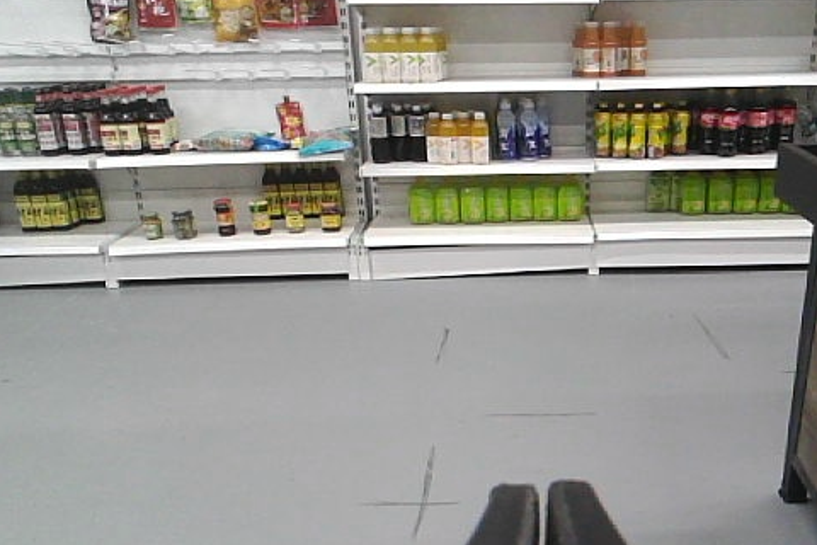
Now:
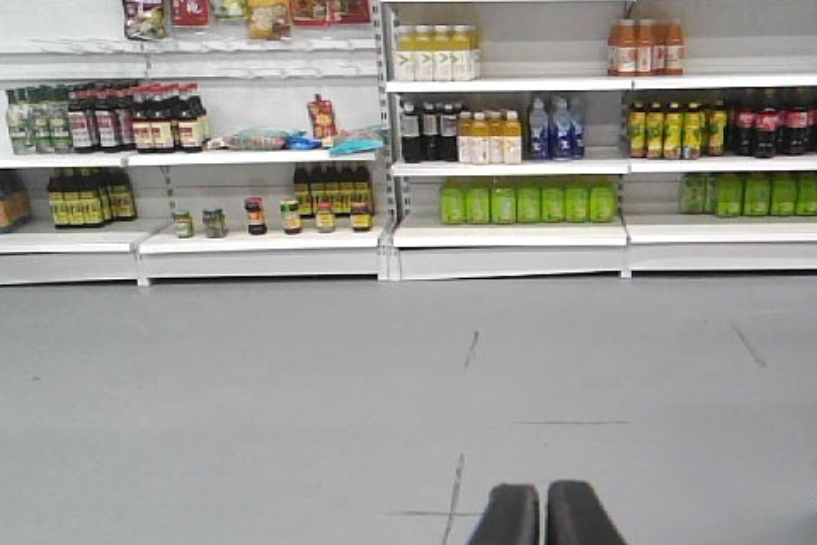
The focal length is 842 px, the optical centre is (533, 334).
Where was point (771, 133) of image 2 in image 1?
[733, 132]
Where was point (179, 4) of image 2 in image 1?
[145, 6]
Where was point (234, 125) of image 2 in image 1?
[202, 127]
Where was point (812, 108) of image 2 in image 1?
[772, 107]
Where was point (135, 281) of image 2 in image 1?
[104, 283]
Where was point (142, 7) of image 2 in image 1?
[108, 10]
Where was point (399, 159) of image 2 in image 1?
[368, 159]
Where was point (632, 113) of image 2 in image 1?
[597, 113]
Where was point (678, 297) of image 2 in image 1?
[644, 292]
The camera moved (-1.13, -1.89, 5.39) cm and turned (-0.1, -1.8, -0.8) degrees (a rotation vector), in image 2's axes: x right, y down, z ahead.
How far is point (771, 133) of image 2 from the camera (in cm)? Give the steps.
Match in image 1: (733, 132)
Lens distortion: small
With the camera's turn undone = (733, 132) rotated by (0.1, 1.8, 0.8) degrees = (764, 132)
Disparity in x = 764 − 771 = -7 px, too small to triangulate
Depth by eye ≈ 313.2 cm
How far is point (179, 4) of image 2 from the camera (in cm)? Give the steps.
Match in image 1: (145, 6)
Lens distortion: small
With the camera's turn undone = (145, 6) rotated by (0.1, 1.8, 0.8) degrees = (181, 4)
Disparity in x = 181 − 179 = 2 px, too small to triangulate
Depth by eye ≈ 317.8 cm
